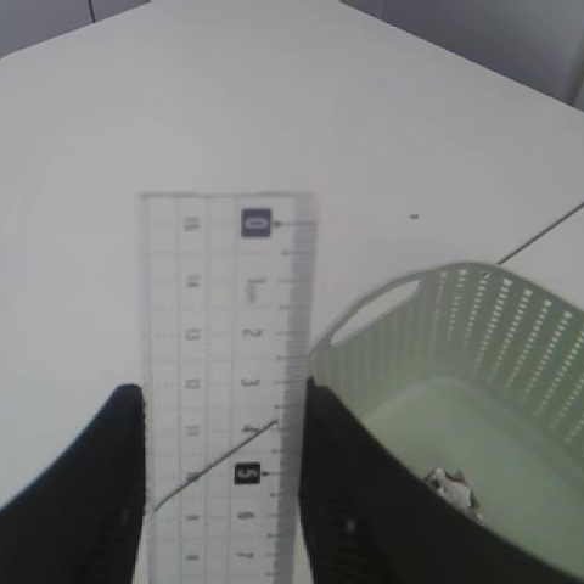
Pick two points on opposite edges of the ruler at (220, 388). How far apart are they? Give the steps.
Real size: about 3.1 cm
Endpoints: (145, 388), (304, 388)
Apparent size = 304 - 145 = 159 px
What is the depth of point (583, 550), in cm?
31.4
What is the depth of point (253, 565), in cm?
13.0
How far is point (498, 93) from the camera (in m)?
0.612
